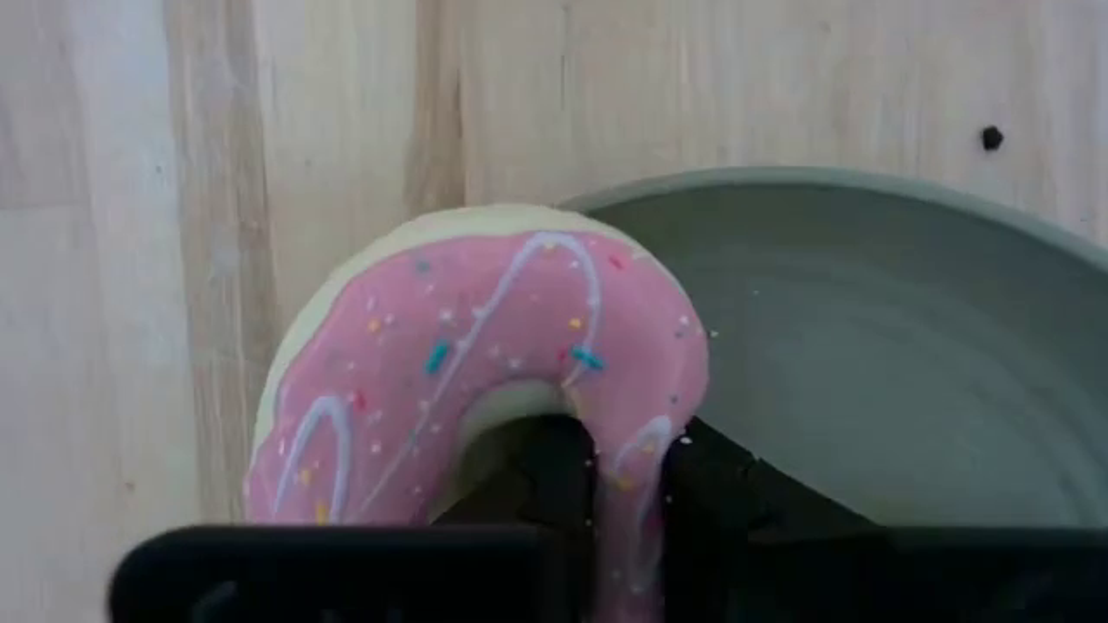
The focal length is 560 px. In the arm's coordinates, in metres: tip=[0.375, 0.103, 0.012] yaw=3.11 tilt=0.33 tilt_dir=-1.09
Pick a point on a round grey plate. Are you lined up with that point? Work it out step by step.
Round grey plate: at (902, 305)
Spot straight below the gripper: (615, 394)
Gap right in the picture ≈ 0.055 m
Gap up in the picture ≈ 0.021 m
Picture right, in the arm's axes = (cos(yaw), sin(yaw)) = (cos(3.11), sin(3.11)) = (-1.000, 0.032)
Picture up, in the arm's axes = (-sin(yaw), cos(yaw)) = (-0.032, -1.000)
Move = gap right * picture right + gap up * picture up = 0.055 * (-1.000, 0.032) + 0.021 * (-0.032, -1.000) = (-0.056, -0.019) m
Goal = tip + move = (0.375, 0.103) + (-0.056, -0.019) = (0.319, 0.084) m
Length of the move = sqrt((-0.056)^2 + (-0.019)^2) = 0.059 m
Lined up (within 0.02 m)? 0.059 >= 0.02, so no
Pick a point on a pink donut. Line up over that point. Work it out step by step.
Pink donut: at (502, 295)
Spot straight below the gripper: (615, 394)
Gap right in the picture ≈ -0.014 m
Gap up in the picture ≈ 0.023 m
Picture right, in the arm's axes = (cos(yaw), sin(yaw)) = (cos(3.11), sin(3.11)) = (-1.000, 0.032)
Picture up, in the arm's axes = (-sin(yaw), cos(yaw)) = (-0.032, -1.000)
Move = gap right * picture right + gap up * picture up = -0.014 * (-1.000, 0.032) + 0.023 * (-0.032, -1.000) = (0.013, -0.023) m
Goal = tip + move = (0.375, 0.103) + (0.013, -0.023) = (0.388, 0.080) m
Length of the move = sqrt(0.013^2 + (-0.023)^2) = 0.026 m
Lined up before the move (within 0.02 m)? 0.026 >= 0.02, so no
